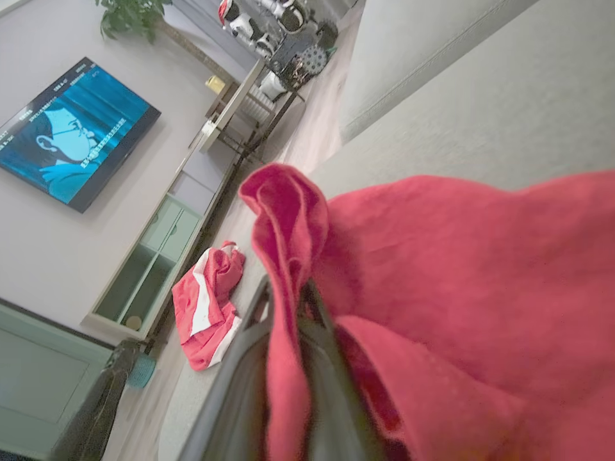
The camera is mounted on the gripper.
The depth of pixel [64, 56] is 245.4 cm.
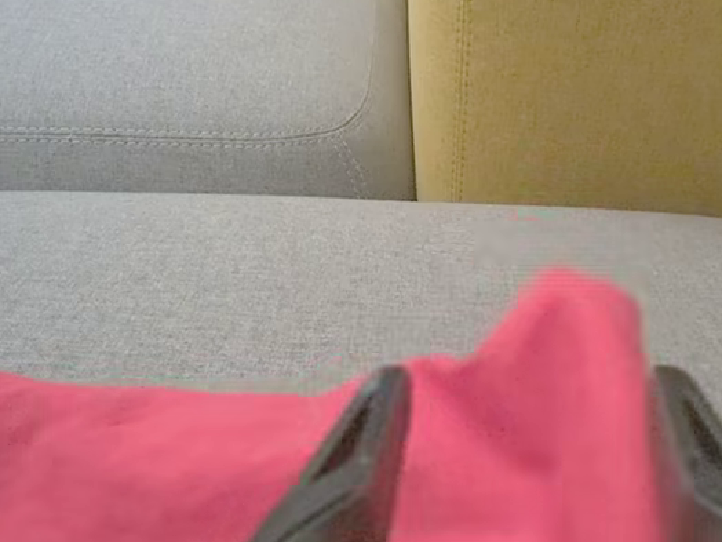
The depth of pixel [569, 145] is 43.1 cm.
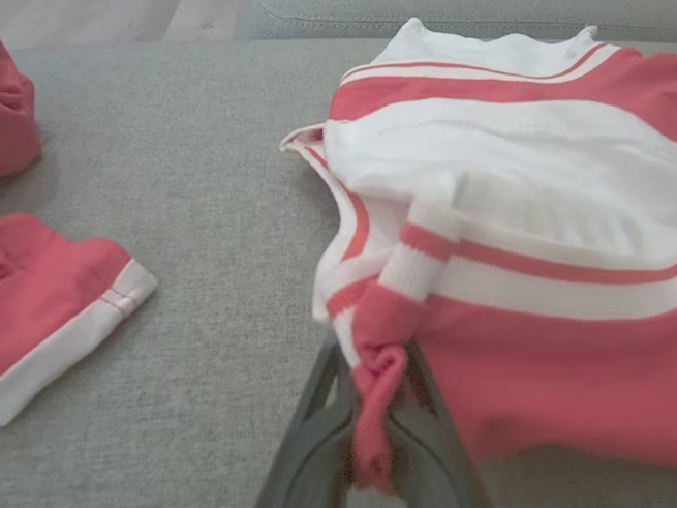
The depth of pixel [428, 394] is 8.4 cm.
